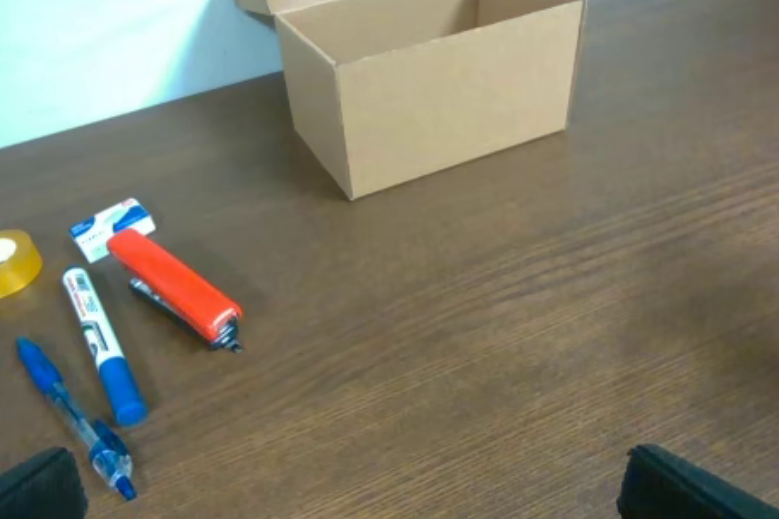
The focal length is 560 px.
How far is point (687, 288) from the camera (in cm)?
31.3
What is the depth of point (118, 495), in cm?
25.7
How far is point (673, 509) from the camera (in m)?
0.081
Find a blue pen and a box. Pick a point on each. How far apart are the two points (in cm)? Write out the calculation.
Blue pen: pixel (108, 454), depth ≈ 26.1 cm
Box: pixel (432, 52), depth ≈ 36.3 cm
Gap across the image ≈ 28.5 cm
Depth gap = 36.3 - 26.1 = 10.2 cm
Total distance = √(gap across the image² + depth gap²) = √(28.5² + 10.2²) = 30.3 cm
